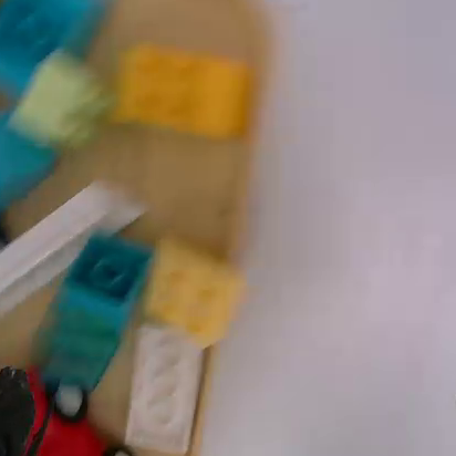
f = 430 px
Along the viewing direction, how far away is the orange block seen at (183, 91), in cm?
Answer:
19.0 centimetres
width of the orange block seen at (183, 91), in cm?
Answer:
3.5 centimetres
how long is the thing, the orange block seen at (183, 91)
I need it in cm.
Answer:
6.2 centimetres
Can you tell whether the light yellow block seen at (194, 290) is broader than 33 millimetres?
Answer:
Yes
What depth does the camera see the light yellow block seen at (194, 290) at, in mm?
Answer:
193 millimetres
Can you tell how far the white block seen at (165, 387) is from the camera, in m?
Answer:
0.217 metres
